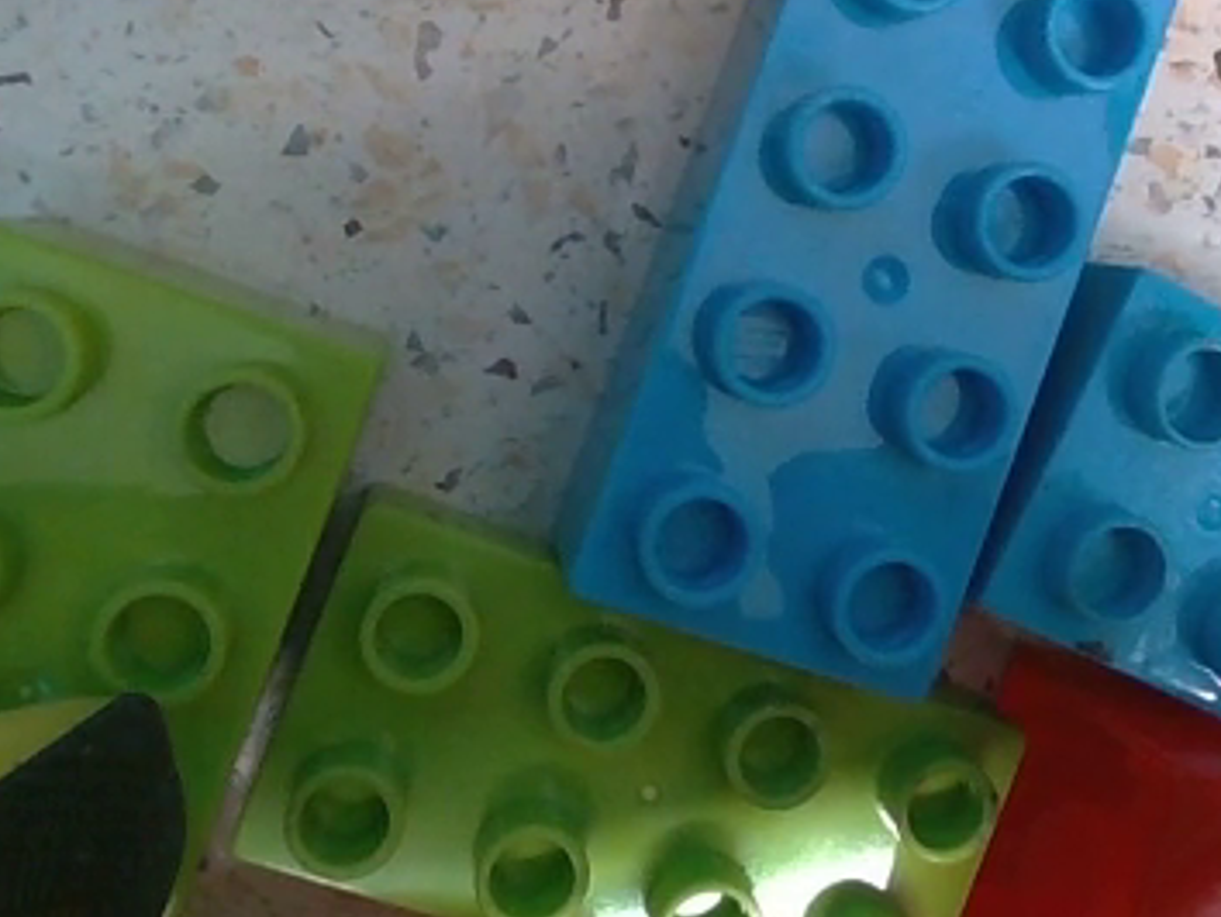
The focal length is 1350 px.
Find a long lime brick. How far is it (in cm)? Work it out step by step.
Pixel: (636, 780)
Endpoints: (300, 671), (959, 909)
Size in pixels = √((959 − 300)² + (909 − 671)²) = 701 px
Physical size ≈ 6.2 cm
Distance = focal length × physical size ÷ size in pixels = 1350 × 6.2 ÷ 701 = 11.9 cm
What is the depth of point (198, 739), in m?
0.100
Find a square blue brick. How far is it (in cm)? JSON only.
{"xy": [1205, 525], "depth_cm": 11.4}
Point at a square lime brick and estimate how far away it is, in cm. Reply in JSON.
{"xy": [84, 491], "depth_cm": 9.7}
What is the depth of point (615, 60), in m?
0.122
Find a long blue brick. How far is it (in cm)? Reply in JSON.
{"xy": [877, 267], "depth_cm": 10.7}
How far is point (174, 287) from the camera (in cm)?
9.8
